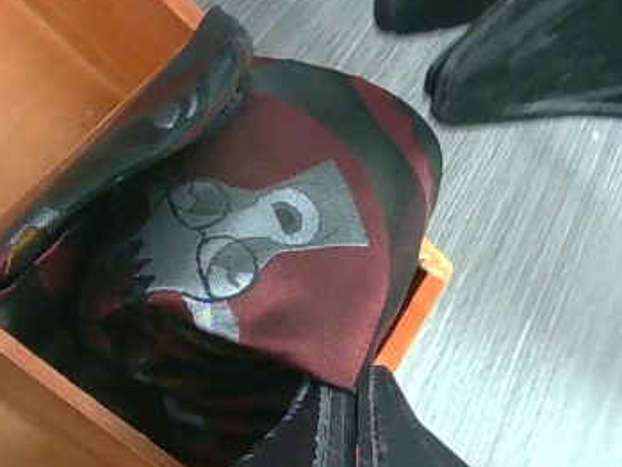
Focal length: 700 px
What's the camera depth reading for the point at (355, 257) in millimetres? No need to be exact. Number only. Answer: 132
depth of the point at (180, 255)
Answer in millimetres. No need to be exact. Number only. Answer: 125
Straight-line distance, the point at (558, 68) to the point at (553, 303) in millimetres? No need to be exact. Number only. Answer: 179
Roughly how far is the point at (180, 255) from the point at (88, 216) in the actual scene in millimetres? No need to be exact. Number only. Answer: 23
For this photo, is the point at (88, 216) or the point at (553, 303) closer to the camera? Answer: point at (88, 216)
